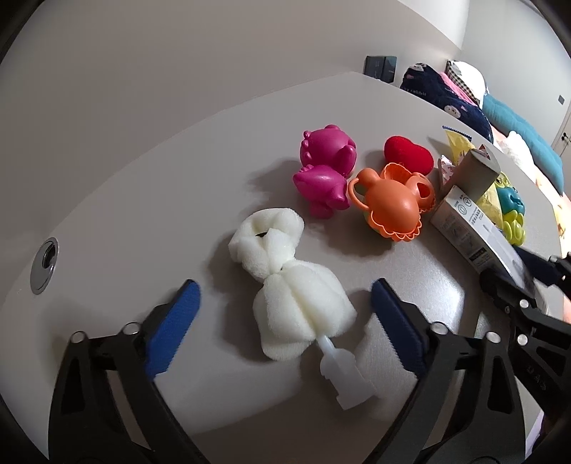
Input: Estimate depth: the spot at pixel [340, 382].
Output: 7.9 cm.
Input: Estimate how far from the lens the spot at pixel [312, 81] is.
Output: 30.5 cm.
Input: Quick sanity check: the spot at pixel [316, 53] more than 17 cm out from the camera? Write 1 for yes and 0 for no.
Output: 1
